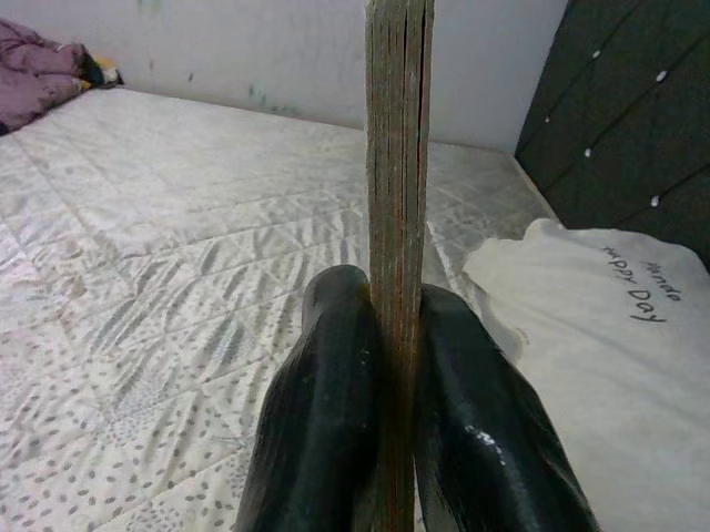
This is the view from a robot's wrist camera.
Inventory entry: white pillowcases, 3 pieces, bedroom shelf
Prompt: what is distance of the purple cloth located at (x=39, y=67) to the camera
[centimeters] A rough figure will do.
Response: 119

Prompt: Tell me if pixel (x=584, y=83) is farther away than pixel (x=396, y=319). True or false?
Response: True

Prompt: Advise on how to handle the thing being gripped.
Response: Hold it firmly by its flat sides.

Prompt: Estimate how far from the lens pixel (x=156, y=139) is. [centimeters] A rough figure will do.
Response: 107

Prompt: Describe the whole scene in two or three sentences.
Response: A bed with a pale quilted, patterned cover fills most of the view, with a white pillow printed with black lettering on the right and a bundle of purple fabric at the far left. Behind it are a pale wall with some green marks and a dark padded panel with shiny studs. In front, black gripper fingers clasp a narrow upright object with a layered edge.

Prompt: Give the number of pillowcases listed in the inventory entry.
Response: 3 pieces

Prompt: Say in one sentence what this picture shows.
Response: Two black gripper fingers hold a thin, layered, brownish-grey object upright above a bed with a pale patterned cover.

